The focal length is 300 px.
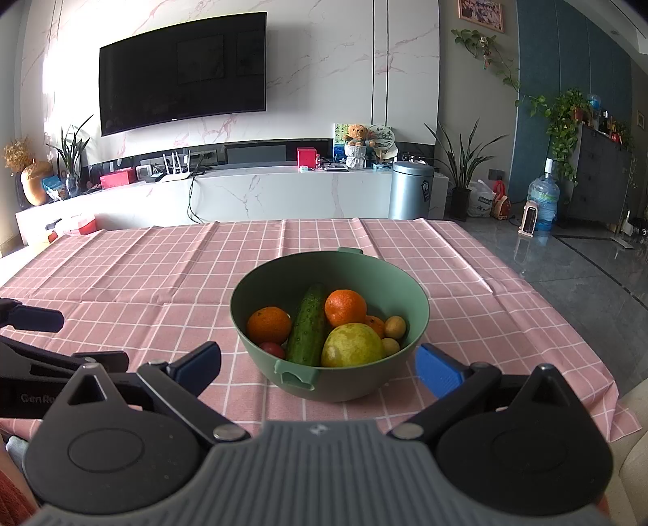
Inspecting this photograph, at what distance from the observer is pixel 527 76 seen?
1641 millimetres

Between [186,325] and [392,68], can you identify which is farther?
[392,68]

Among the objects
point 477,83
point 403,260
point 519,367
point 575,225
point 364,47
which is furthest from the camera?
point 575,225

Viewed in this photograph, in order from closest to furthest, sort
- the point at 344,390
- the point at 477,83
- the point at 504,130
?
1. the point at 344,390
2. the point at 477,83
3. the point at 504,130

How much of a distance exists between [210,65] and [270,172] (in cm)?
82.4

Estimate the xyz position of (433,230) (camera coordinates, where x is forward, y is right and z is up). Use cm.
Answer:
(66.9, 26.4, 10.0)

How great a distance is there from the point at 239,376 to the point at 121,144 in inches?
87.41

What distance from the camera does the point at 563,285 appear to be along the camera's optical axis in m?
1.233

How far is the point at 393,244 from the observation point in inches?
23.51

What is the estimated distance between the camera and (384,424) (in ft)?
0.825

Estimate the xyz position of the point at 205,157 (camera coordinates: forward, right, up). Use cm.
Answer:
(186.4, -77.3, 78.8)

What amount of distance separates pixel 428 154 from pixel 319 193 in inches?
34.96

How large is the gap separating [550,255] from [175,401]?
2142 mm

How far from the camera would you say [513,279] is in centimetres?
47.9

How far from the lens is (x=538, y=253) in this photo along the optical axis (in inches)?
61.71

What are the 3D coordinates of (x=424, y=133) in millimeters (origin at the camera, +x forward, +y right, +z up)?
(1913, 746, 995)

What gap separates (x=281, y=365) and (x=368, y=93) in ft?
6.667

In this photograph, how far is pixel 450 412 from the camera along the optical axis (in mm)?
64

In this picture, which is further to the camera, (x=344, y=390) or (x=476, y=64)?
(x=476, y=64)

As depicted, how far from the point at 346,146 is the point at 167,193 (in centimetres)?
118.1

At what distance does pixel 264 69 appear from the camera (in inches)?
60.44

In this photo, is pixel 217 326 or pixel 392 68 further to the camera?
pixel 392 68

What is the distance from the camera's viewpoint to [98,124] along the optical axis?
1583 mm
